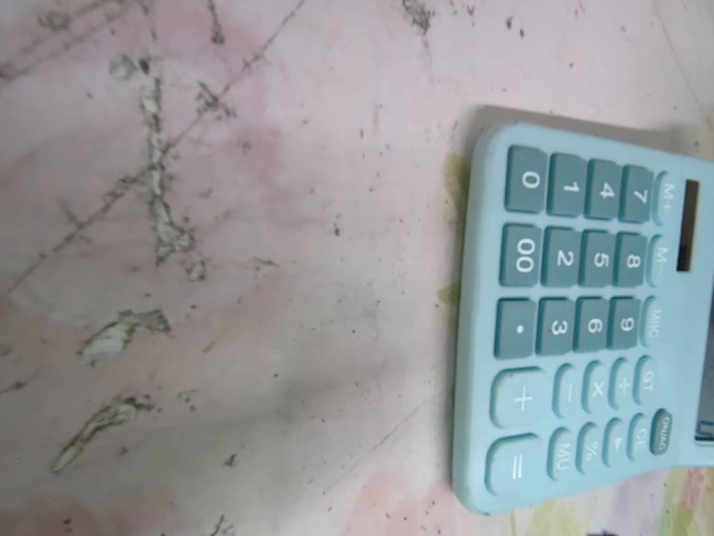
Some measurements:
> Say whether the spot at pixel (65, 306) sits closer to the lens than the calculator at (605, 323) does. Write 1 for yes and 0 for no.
1
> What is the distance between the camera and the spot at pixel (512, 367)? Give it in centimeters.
Around 14.3 centimeters
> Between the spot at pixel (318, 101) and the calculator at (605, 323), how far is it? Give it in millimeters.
Around 119 millimeters
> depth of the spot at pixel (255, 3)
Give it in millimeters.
Around 111 millimeters
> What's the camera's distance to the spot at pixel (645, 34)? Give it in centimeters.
Around 19.5 centimeters
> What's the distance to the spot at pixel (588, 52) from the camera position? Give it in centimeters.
Around 17.6 centimeters
